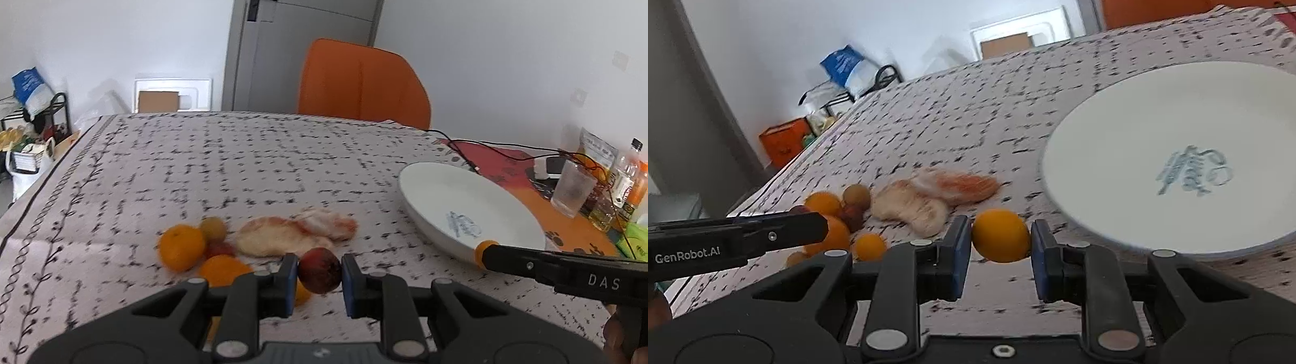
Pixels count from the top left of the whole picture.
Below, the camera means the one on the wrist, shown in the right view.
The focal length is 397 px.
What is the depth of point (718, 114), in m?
2.25
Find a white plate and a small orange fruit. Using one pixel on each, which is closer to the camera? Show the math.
White plate: pixel (1199, 153), depth ≈ 25.4 cm
Small orange fruit: pixel (1001, 235), depth ≈ 12.5 cm
Comparison: 12.5 < 25.4
Closer: small orange fruit
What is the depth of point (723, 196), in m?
2.23
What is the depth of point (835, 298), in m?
0.07
